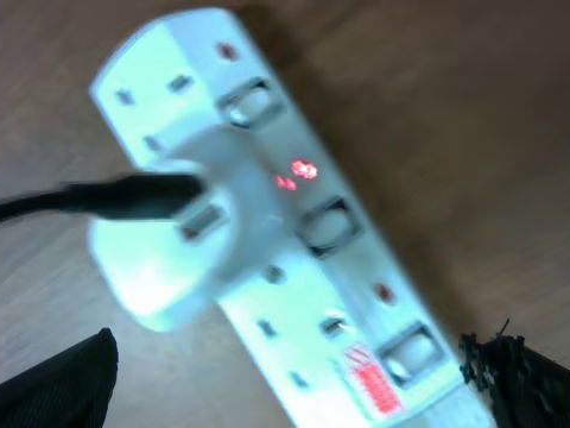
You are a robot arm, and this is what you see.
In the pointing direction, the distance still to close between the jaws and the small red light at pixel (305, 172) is sixty-four millimetres.
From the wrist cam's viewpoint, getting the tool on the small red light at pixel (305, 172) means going up.
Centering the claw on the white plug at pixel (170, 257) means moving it forty-one millimetres left and nine millimetres up.
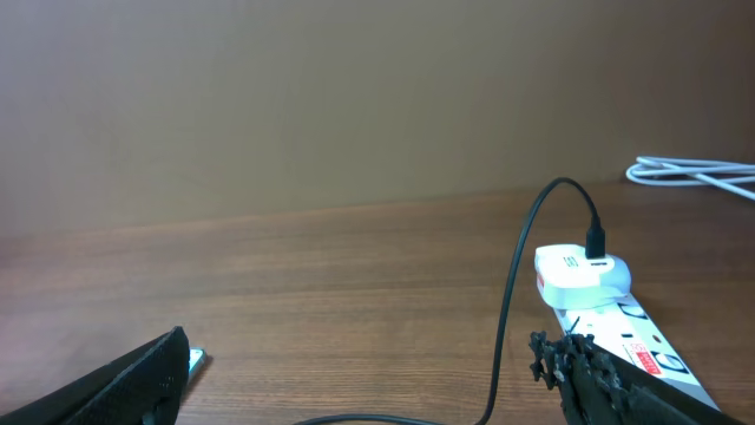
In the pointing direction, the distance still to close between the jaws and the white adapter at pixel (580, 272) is one hundred ninety-four millimetres.
